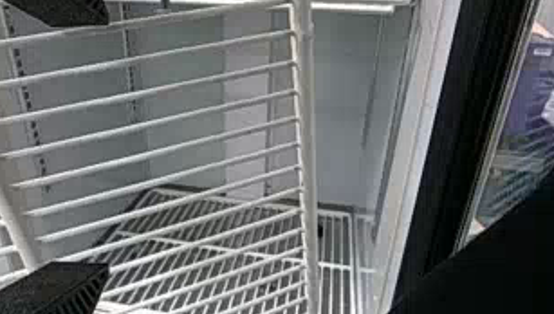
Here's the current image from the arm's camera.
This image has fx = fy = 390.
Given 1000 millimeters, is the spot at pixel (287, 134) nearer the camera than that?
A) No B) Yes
B) Yes

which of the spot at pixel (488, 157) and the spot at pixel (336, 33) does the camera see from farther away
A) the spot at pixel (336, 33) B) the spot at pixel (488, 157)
A) the spot at pixel (336, 33)

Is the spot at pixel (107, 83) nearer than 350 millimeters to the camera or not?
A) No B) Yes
A) No

